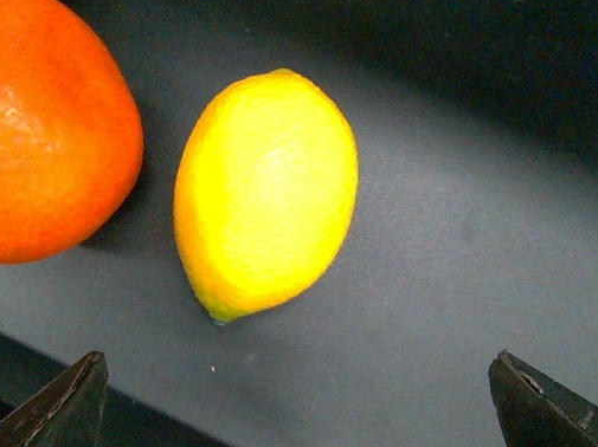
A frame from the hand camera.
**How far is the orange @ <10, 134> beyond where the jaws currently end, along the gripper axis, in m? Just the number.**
0.046

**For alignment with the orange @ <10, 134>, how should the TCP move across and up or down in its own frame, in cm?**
7.2 to the left / 3.8 up

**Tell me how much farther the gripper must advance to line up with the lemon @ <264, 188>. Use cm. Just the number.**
5.7

